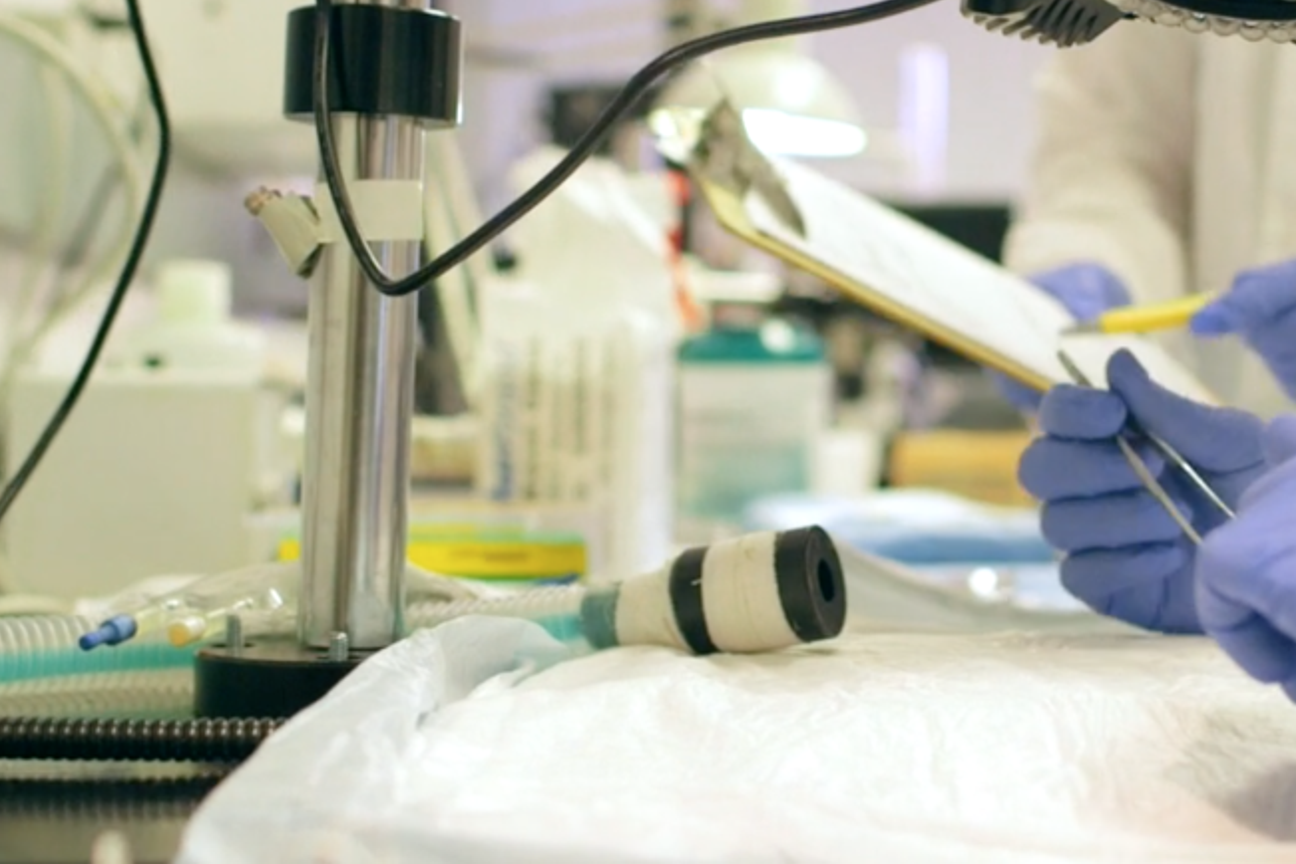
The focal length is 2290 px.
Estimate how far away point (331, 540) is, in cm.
83.0
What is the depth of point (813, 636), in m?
0.893
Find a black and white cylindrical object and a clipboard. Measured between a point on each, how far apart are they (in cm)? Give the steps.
Black and white cylindrical object: pixel (727, 598), depth ≈ 88.7 cm
Clipboard: pixel (896, 263), depth ≈ 113.1 cm
Difference across the image ≈ 14.5 cm
Depth difference = 113.1 - 88.7 = 24.4 cm
Total distance = √(difference across the image² + depth difference²) = √(14.5² + 24.4²) = 28.4 cm
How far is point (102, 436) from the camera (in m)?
1.369
